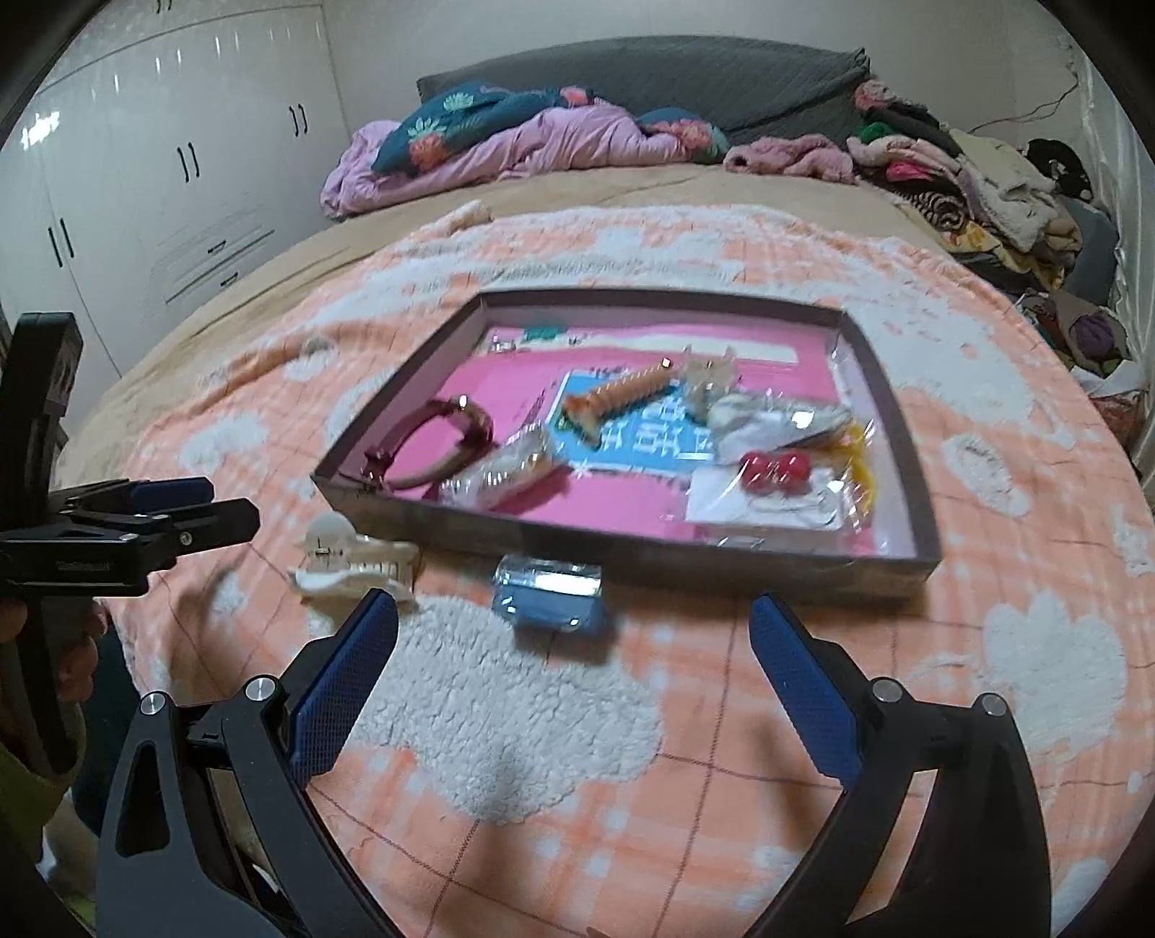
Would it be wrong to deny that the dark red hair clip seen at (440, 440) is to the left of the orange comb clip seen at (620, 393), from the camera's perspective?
yes

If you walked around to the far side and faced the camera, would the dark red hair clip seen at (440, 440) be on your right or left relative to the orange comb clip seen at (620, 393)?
right

